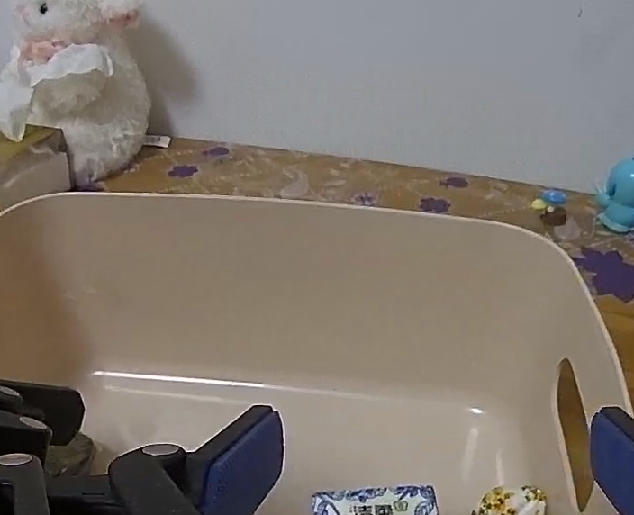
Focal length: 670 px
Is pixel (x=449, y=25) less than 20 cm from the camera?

No.

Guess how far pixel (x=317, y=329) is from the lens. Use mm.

369 mm from the camera.

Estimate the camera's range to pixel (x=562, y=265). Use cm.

That's 29.6 cm.

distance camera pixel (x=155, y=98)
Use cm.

That's 72.1 cm.

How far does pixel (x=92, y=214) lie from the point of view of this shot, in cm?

Close to 35.3 cm.

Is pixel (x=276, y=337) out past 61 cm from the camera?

No.

